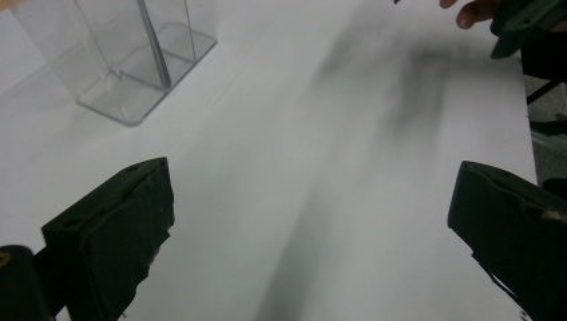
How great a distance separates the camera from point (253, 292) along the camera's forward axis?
0.17 meters

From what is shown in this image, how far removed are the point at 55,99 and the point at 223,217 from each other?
0.17 m

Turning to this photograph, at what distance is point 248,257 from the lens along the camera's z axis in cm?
17.8

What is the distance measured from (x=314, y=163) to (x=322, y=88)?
8.2 centimetres

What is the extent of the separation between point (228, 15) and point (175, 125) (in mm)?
157

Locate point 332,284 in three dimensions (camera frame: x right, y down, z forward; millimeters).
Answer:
(29, 74, 174)

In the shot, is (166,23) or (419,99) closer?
(166,23)

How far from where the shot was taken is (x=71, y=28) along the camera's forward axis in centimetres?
16.1

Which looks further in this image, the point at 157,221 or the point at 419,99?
the point at 419,99

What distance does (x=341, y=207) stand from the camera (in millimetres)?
203

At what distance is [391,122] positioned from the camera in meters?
0.25

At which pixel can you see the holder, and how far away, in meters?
(126, 60), 0.188 meters

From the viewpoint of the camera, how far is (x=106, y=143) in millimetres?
211

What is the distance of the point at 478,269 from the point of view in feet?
0.62

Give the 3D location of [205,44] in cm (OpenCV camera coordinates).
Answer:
(-7.2, -10.7, 26.6)

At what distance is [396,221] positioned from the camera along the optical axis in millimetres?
202

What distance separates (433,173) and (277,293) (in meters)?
0.15

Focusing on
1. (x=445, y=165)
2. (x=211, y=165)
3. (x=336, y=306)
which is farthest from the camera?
(x=445, y=165)
